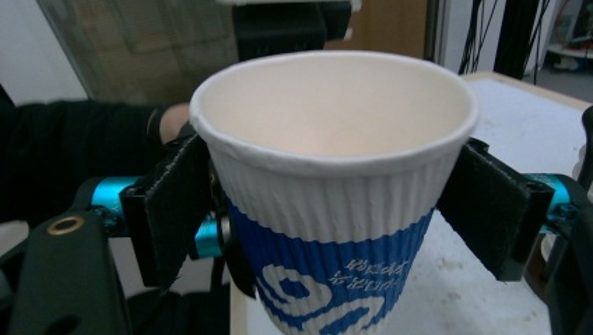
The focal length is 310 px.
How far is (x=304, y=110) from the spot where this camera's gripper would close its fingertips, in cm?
3.1

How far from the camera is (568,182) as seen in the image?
8.2cm

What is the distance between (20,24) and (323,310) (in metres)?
2.18

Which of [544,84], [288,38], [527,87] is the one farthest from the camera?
[544,84]

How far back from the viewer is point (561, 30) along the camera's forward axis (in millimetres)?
2387

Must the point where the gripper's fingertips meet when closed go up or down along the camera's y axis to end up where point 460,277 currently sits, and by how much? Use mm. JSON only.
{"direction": "down", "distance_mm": 84}

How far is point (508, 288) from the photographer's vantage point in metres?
0.23

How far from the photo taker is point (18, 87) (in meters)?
1.60

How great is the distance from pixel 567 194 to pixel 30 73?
7.258 ft

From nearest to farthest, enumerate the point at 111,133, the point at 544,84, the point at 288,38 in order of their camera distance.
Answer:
1. the point at 288,38
2. the point at 111,133
3. the point at 544,84

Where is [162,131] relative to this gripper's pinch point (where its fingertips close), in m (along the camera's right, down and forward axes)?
(-0.128, -0.038, 0.158)

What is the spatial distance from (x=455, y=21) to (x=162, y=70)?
199.1 cm

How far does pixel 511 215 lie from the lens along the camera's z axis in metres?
0.07

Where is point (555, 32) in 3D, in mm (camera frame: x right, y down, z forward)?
(2068, -1071, 2408)

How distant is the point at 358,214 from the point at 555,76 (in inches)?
118.03

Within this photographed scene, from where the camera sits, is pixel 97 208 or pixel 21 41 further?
pixel 21 41

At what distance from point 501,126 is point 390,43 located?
5.149 feet

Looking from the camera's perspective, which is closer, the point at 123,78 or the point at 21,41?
the point at 21,41

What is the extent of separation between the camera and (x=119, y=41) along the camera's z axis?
1.97 metres

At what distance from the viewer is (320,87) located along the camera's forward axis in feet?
0.39

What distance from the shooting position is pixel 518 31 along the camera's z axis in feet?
4.22

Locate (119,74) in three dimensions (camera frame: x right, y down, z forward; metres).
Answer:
(-1.188, -0.622, 2.031)

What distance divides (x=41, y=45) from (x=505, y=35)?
2.31 m

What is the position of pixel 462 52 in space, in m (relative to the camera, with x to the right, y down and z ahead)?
(1.056, -0.732, 1.924)

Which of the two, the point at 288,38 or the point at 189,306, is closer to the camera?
the point at 288,38

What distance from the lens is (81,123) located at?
0.30 metres

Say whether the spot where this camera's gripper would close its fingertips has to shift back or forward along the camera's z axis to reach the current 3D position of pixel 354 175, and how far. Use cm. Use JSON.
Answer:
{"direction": "back", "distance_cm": 5.5}
